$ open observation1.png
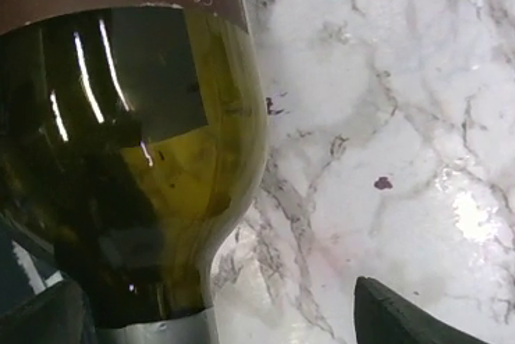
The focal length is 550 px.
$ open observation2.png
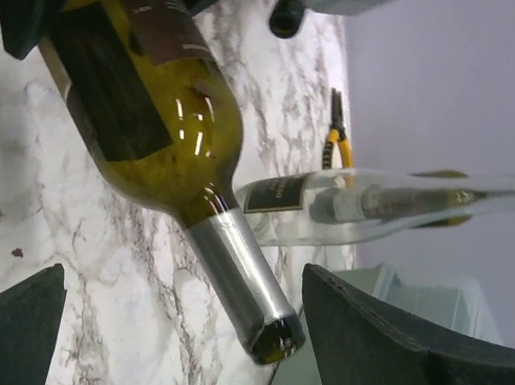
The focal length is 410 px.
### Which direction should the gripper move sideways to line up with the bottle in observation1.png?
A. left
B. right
A

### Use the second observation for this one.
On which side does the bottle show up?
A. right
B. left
B

